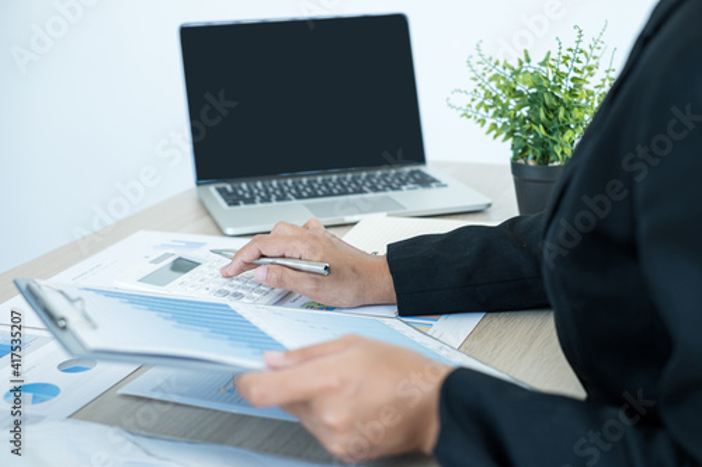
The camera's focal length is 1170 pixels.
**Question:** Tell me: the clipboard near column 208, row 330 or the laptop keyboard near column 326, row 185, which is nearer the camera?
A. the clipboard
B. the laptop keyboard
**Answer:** A.

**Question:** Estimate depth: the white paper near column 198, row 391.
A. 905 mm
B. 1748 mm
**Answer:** A.

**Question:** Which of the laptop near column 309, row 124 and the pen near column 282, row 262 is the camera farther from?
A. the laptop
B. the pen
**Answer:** A.

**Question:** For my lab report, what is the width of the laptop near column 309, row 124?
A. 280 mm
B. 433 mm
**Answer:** A.

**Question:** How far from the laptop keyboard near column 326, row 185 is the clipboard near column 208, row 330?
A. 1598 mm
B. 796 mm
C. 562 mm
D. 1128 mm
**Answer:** C.

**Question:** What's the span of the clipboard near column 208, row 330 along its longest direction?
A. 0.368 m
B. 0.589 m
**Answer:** A.

